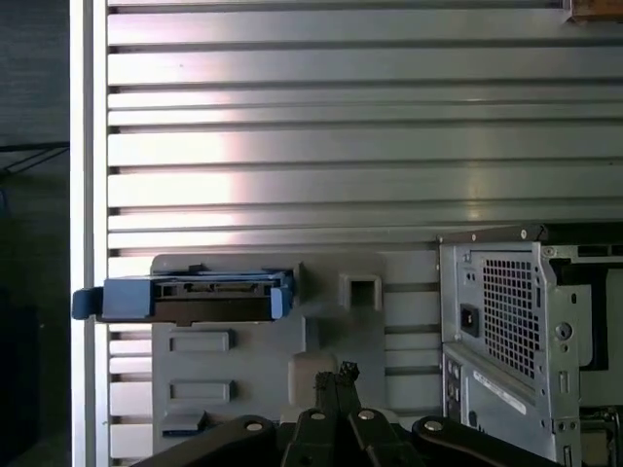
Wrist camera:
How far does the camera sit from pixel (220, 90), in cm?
37.4 cm
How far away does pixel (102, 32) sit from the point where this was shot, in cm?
37.5 cm
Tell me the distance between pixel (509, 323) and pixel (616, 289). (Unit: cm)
6.9 cm
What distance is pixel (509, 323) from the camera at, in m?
0.265 m
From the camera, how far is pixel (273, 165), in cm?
37.2 cm
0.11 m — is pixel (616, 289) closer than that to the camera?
No
